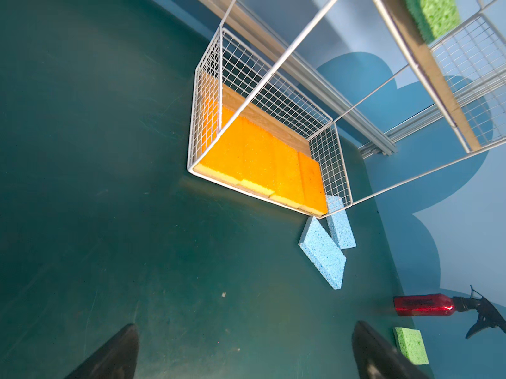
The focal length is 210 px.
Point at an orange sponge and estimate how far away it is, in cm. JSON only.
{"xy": [314, 204], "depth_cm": 39.4}
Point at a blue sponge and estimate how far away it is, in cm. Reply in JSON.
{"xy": [316, 242], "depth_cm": 39.5}
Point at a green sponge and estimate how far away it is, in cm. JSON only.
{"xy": [409, 338], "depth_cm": 50.3}
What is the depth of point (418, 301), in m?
0.516
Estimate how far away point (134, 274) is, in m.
0.212
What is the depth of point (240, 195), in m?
0.333
